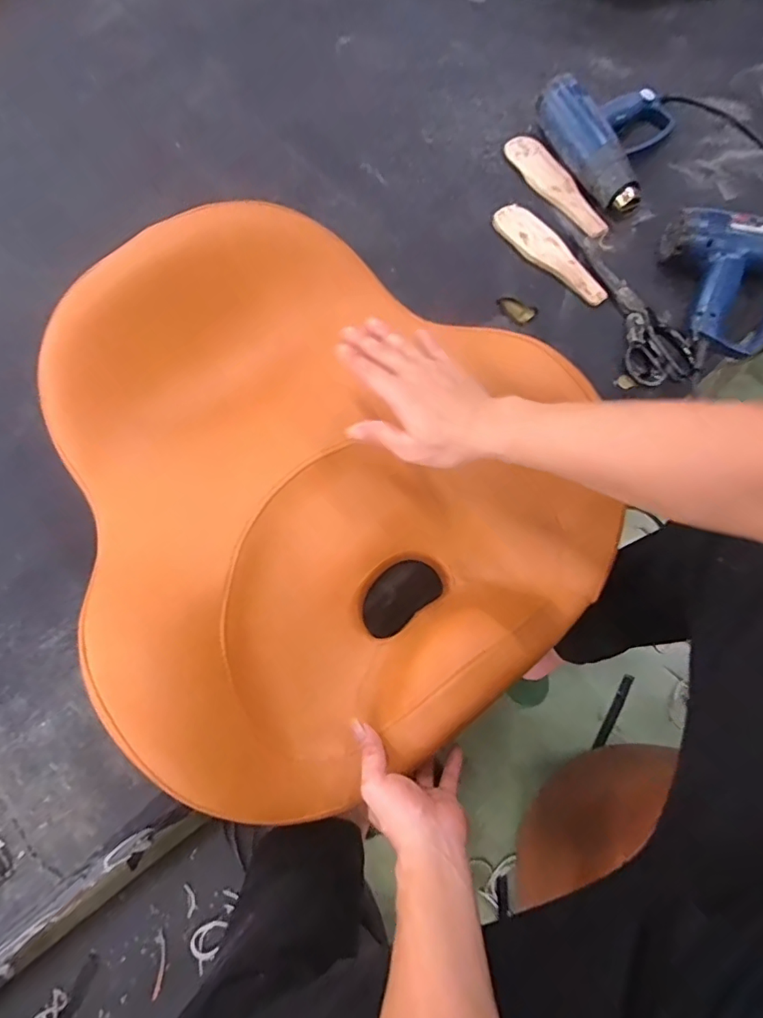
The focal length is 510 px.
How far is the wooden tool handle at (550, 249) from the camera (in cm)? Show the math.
Endpoints: (500, 208), (600, 305)
True span ~ 20.5 cm
Span in pixels = sqrt((600 - 500)**2 + (305 - 208)**2) = 139 px
Distance = focal length * true span / span in pixels = 510 * 20.5 / 139 = 75.2 cm
